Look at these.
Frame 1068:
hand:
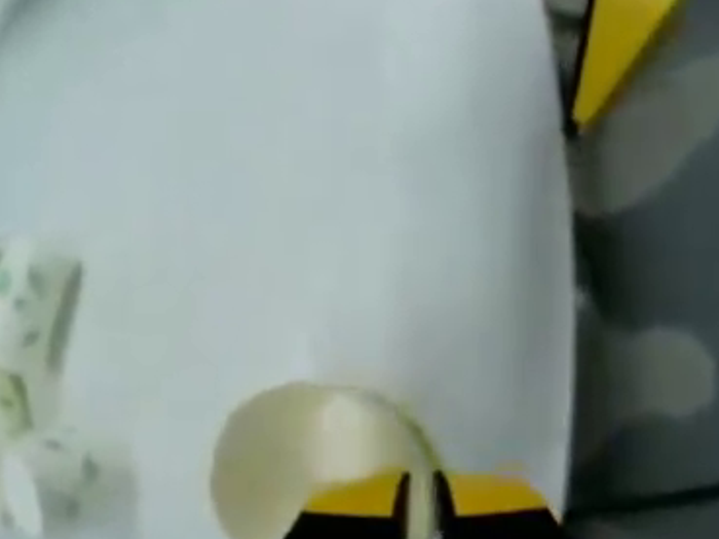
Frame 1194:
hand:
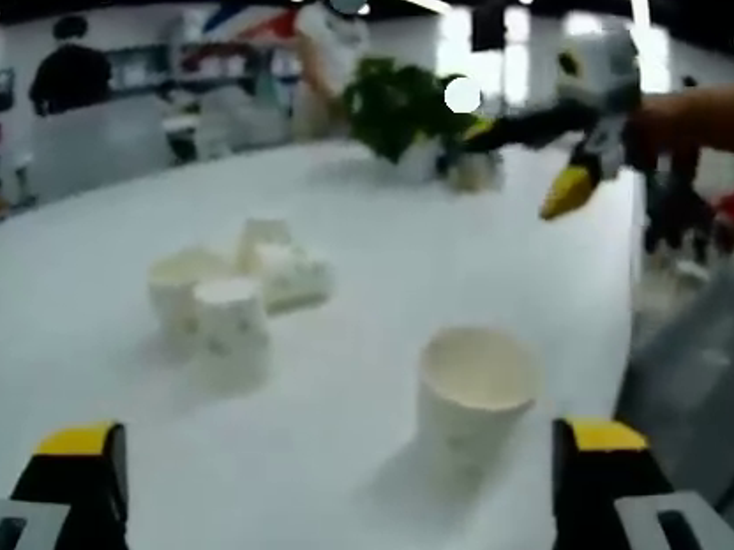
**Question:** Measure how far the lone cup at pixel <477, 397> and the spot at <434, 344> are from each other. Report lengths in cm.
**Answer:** Somewhere around 4.1 centimeters.

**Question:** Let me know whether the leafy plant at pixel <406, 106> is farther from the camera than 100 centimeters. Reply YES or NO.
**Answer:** NO

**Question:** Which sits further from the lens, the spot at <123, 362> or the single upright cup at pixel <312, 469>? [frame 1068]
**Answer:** Farther: the spot at <123, 362>

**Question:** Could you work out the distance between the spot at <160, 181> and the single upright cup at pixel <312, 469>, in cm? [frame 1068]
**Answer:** The distance is about 22.5 centimeters.

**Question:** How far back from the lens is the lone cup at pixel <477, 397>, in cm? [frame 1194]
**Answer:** It's about 19.5 centimeters away.

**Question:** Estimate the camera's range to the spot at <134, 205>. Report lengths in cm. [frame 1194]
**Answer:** Its depth is about 72.7 centimeters.

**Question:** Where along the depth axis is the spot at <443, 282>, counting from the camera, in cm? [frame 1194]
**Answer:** About 46.9 centimeters from the camera.

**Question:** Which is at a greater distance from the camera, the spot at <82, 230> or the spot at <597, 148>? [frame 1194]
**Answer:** Farther: the spot at <82, 230>

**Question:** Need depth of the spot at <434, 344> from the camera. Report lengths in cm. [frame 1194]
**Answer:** I'd estimate 21.8 centimeters.

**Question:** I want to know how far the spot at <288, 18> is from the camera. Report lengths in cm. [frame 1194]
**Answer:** Somewhere near 471.4 centimeters.

